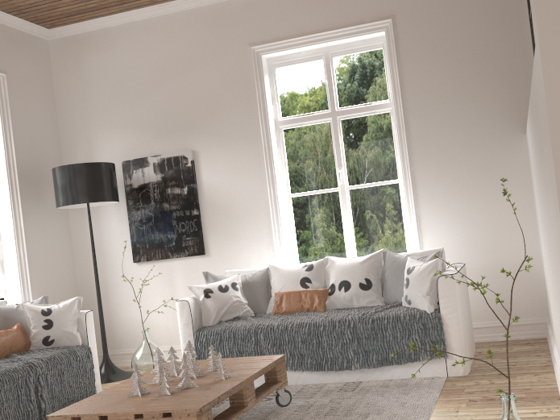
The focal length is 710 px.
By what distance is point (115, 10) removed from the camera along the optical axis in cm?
627

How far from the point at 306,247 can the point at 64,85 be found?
2671 millimetres

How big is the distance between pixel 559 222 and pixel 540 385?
6.61ft

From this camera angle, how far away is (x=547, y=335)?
524 centimetres

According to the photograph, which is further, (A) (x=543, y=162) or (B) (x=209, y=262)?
(B) (x=209, y=262)

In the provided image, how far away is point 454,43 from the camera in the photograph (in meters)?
5.50

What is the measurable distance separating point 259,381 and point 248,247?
1512 mm

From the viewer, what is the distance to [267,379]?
4.08 metres

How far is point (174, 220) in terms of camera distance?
6226 millimetres

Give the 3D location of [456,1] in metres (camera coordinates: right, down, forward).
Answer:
(1.36, -1.61, 5.49)

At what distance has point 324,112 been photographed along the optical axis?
19.8 feet

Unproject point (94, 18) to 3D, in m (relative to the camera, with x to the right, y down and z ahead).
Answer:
(-1.63, -1.69, 6.42)

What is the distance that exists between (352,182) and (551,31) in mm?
3840

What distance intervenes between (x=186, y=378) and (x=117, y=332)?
306 centimetres

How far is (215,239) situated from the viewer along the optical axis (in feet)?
20.2

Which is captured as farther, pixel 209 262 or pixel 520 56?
pixel 209 262

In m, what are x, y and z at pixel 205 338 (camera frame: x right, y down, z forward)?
(-0.51, 0.88, 4.90)

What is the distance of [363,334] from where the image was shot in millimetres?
4529

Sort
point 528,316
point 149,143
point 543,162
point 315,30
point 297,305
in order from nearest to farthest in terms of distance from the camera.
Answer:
1. point 543,162
2. point 297,305
3. point 528,316
4. point 315,30
5. point 149,143

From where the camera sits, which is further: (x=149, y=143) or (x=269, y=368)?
(x=149, y=143)

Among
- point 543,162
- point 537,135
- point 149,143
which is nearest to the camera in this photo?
point 543,162

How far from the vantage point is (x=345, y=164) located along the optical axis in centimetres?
598

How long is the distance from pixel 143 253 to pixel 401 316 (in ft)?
8.90
